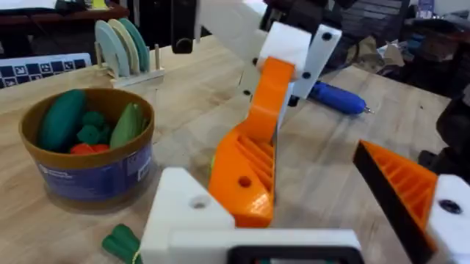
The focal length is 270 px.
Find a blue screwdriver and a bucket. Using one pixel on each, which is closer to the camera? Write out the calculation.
Blue screwdriver: pixel (340, 99), depth ≈ 59.7 cm
Bucket: pixel (95, 177), depth ≈ 27.2 cm
Depths: 27.2 < 59.7
Closer to the camera: bucket
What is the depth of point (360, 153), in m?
0.16
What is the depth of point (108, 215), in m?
0.32
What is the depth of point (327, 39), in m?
0.22
